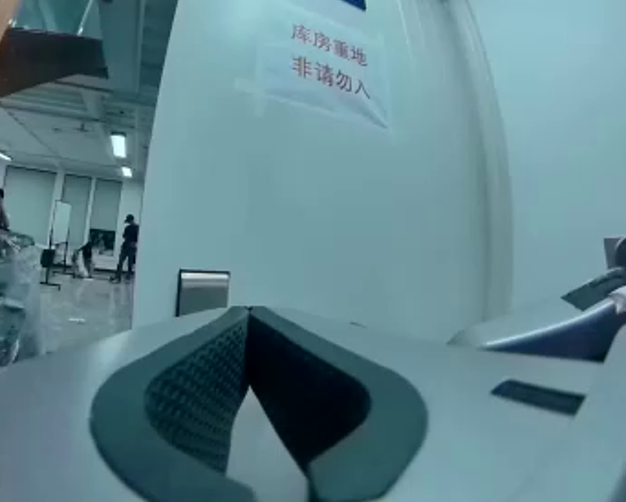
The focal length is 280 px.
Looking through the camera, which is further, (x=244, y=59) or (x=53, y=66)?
(x=53, y=66)

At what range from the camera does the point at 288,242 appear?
0.437m

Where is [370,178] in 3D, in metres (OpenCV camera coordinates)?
(0.114, -0.134, 0.527)

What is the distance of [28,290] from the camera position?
70.3cm

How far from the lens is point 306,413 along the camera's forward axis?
9.1 cm

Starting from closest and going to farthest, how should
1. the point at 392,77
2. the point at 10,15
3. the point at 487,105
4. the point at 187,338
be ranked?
the point at 187,338 → the point at 10,15 → the point at 392,77 → the point at 487,105

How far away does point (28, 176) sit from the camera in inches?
110.53

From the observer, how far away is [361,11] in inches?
19.96

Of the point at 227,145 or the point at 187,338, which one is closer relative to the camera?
the point at 187,338

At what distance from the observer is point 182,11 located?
29.5cm

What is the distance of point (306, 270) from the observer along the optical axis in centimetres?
46.0

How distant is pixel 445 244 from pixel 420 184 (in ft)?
0.552

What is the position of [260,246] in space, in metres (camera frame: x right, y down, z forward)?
(-0.077, -0.005, 0.412)

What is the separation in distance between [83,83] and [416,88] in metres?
2.584

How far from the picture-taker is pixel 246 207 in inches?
15.47

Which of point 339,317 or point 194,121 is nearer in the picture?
point 194,121

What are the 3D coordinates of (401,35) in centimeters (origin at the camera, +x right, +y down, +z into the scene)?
(26.4, -53.7, 58.8)

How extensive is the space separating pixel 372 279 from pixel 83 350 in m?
0.510

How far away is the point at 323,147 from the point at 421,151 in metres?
0.288

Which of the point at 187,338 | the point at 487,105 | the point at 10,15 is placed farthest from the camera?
the point at 487,105

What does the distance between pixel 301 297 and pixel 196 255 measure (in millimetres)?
182

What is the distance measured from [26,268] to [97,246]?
11.989ft

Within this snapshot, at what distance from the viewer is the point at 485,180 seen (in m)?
0.793
